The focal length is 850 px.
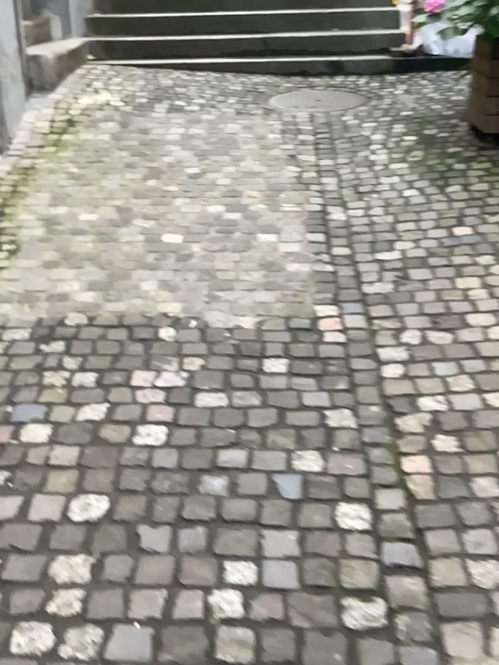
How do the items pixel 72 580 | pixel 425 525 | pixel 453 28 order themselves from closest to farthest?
pixel 72 580 → pixel 425 525 → pixel 453 28

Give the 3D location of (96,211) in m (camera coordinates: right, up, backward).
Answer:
(-0.74, 0.58, -4.07)

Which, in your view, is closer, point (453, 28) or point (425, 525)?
point (425, 525)

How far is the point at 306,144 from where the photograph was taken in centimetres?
488

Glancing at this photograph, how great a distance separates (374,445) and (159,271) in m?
1.40

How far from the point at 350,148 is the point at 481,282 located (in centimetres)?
175

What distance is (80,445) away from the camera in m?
2.39

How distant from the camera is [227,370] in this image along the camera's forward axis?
277cm

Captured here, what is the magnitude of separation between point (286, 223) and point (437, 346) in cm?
127

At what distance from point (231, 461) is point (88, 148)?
3135 mm

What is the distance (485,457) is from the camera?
234 cm

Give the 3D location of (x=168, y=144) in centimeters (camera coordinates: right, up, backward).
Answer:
(-48, 111, -498)

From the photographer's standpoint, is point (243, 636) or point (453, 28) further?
point (453, 28)

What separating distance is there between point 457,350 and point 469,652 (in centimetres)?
126

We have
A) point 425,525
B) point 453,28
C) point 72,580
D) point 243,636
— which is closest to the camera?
point 243,636

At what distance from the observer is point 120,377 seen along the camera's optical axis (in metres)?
2.71

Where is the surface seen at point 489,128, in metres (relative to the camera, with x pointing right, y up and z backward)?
(1.26, 1.08, -4.53)

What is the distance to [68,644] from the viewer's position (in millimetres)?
1772

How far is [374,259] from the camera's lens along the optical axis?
11.7ft

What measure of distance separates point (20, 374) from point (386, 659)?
59.2 inches

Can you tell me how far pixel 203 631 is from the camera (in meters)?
1.82

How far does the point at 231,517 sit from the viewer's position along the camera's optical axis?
2.15 meters

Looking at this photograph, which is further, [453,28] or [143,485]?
[453,28]
